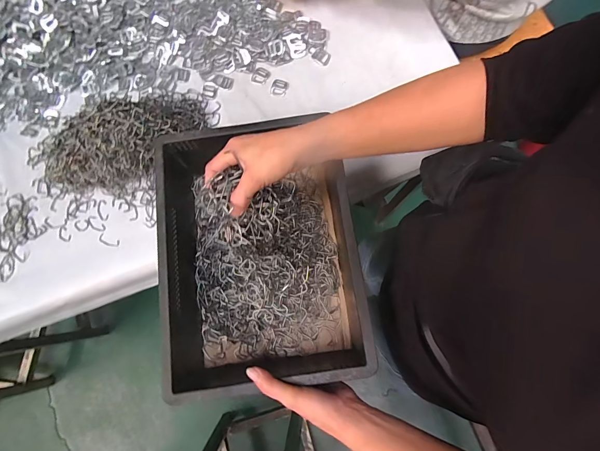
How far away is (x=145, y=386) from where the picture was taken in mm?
1204

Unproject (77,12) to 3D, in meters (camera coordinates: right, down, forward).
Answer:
(-0.408, -0.389, 0.586)

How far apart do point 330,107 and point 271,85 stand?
11.3 cm

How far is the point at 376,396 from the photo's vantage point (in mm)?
1123

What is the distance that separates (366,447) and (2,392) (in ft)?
4.197

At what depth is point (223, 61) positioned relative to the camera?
22.84 inches

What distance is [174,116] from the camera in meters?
0.533

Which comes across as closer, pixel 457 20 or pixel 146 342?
pixel 457 20

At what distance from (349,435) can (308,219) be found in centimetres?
28.5

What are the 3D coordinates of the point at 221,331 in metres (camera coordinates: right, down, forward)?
(-0.115, 0.155, 0.472)

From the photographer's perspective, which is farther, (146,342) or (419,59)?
(146,342)

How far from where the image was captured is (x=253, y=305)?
1.510 feet

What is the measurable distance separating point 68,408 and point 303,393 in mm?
1265

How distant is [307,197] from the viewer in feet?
1.693

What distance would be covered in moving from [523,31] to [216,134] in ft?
2.769

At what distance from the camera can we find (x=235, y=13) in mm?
601

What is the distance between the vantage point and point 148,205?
1.754 feet

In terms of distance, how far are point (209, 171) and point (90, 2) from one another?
1.672 feet

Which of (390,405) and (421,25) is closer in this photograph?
(421,25)

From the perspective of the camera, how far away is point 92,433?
1.162m

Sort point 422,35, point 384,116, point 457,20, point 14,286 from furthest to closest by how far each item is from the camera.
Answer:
point 457,20 > point 422,35 > point 14,286 > point 384,116

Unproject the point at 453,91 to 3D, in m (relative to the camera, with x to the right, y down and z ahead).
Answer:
(0.142, -0.123, 0.296)

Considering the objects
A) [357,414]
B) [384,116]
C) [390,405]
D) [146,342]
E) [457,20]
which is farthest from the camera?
[146,342]
